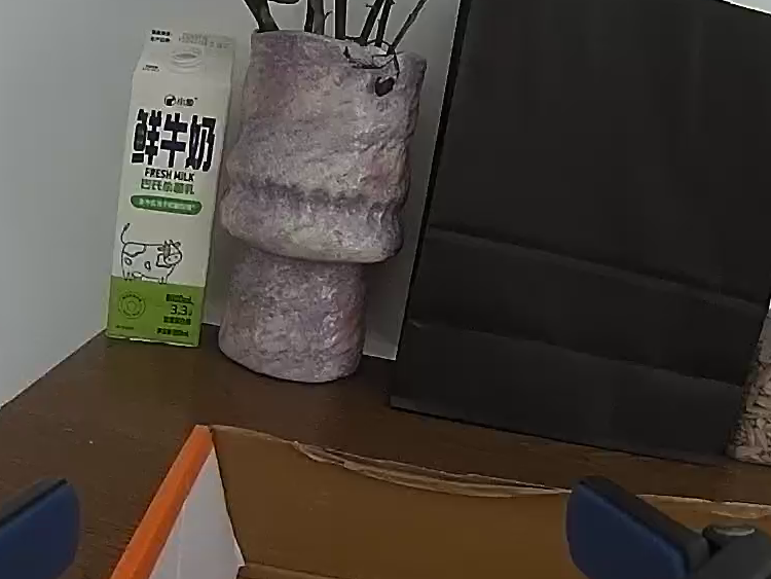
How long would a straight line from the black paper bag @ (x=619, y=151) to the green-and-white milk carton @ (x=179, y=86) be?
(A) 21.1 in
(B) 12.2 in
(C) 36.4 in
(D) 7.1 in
(B) 12.2 in
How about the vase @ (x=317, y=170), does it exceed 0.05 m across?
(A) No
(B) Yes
(B) Yes
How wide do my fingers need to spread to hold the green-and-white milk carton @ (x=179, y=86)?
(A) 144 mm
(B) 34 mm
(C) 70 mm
(C) 70 mm
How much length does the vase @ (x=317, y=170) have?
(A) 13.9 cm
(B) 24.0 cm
(B) 24.0 cm
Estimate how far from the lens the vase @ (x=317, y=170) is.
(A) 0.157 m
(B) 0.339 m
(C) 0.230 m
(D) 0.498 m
(D) 0.498 m
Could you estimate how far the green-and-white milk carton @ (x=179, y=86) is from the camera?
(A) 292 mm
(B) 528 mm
(B) 528 mm
